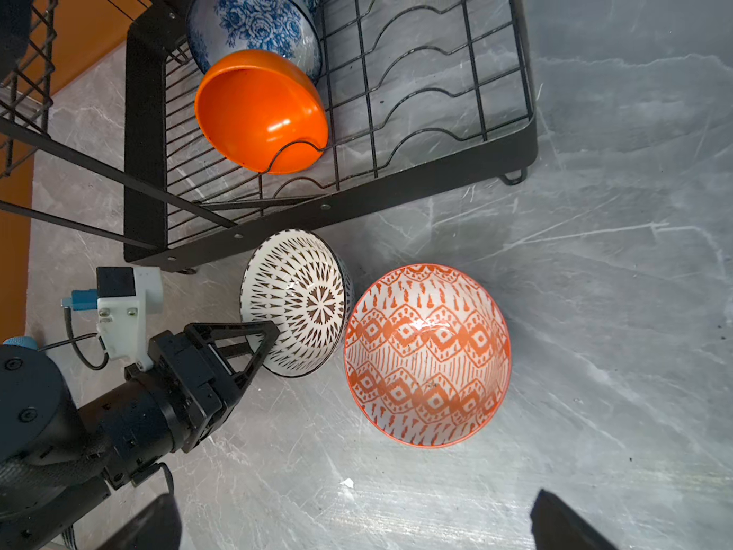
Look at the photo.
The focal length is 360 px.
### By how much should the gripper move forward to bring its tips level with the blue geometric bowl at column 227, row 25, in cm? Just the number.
33.8

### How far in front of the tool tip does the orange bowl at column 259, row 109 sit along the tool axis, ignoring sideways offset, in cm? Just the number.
30.7

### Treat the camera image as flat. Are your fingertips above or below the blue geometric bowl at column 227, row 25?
below

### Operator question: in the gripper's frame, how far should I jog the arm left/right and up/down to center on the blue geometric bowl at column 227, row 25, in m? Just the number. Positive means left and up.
[0.111, 0.157]

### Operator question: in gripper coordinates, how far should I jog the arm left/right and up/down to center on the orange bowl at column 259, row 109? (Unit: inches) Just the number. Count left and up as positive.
[3.3, 3.7]

